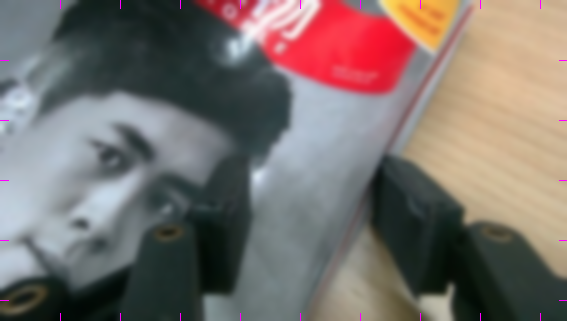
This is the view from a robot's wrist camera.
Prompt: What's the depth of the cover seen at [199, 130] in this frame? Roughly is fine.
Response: 12 centimeters

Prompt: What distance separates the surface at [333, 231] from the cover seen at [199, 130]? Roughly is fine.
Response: 6 centimeters

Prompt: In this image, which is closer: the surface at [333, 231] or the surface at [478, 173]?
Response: the surface at [333, 231]

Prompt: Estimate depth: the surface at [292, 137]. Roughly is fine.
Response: 11 centimeters

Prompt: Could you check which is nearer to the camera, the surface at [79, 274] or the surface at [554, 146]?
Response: the surface at [79, 274]

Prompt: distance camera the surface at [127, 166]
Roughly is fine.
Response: 11 centimeters

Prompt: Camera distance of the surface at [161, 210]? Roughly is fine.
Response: 10 centimeters

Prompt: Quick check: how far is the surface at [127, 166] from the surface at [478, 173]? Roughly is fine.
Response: 13 centimeters

